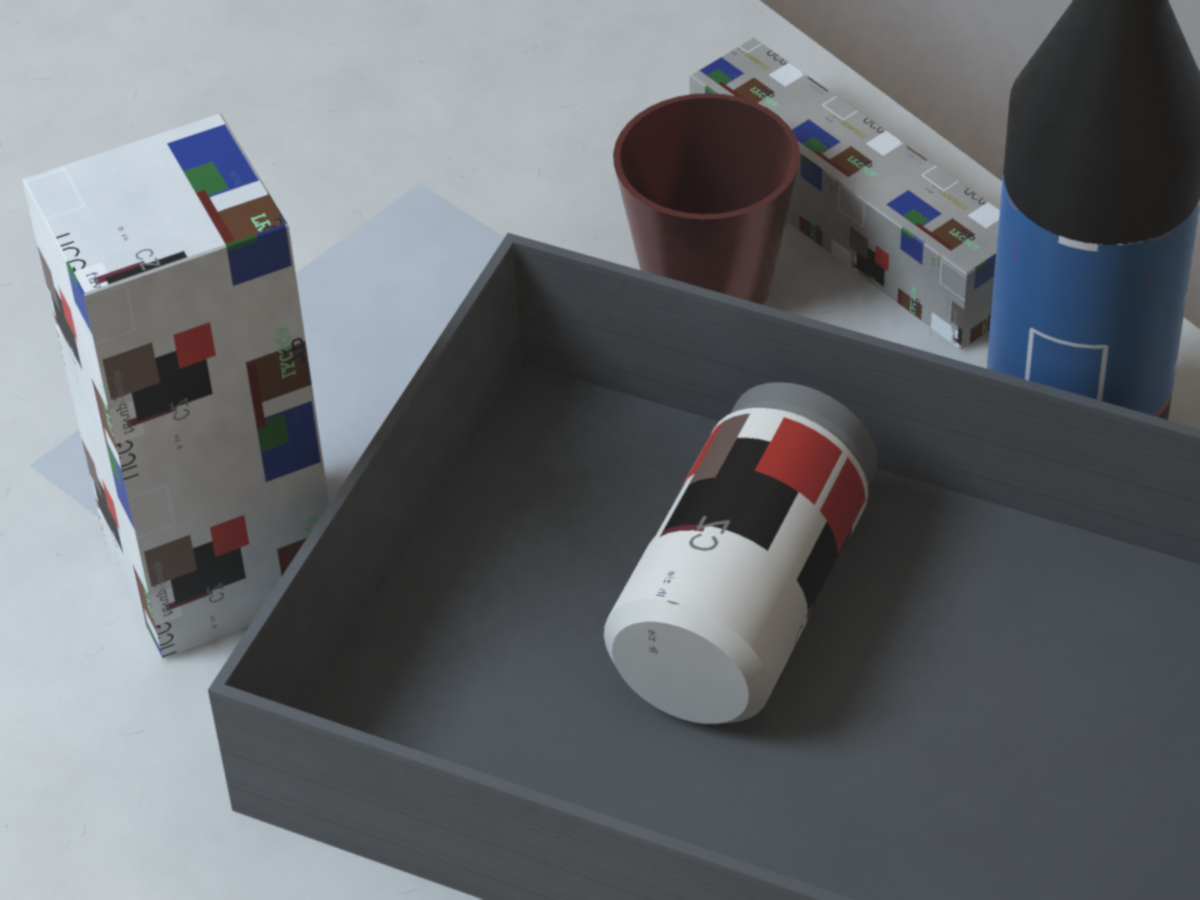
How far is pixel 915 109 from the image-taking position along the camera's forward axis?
75.19 inches

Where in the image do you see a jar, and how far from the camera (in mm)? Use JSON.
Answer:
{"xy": [743, 555], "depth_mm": 1187}

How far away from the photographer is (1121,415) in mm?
1221

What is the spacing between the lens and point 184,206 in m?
1.13

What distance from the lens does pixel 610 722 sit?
1219 mm

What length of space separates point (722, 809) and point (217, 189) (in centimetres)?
30.1

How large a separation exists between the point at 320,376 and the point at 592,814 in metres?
0.32

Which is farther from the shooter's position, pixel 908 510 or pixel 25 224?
pixel 25 224

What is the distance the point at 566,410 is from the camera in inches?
52.43

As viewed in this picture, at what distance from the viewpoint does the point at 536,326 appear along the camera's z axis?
133.0 centimetres

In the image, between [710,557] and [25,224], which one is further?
[25,224]

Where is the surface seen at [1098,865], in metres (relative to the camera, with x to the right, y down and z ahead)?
(0.185, 0.155, 1.166)

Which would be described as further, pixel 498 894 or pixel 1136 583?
pixel 1136 583

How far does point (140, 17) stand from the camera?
152.2 centimetres

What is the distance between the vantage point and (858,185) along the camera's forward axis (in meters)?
1.36

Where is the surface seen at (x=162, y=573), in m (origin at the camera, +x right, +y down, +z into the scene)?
(-0.170, 0.048, 1.216)

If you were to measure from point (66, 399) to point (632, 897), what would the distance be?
0.38 m

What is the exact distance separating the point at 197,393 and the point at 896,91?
85.1 centimetres
